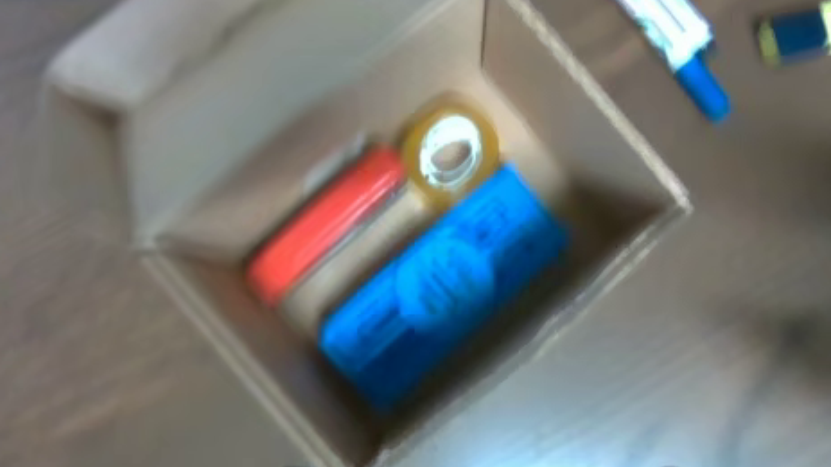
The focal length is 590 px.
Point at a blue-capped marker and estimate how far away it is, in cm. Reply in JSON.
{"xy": [677, 29], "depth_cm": 33.9}
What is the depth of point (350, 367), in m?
0.317
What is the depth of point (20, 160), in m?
0.337
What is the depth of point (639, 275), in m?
0.348
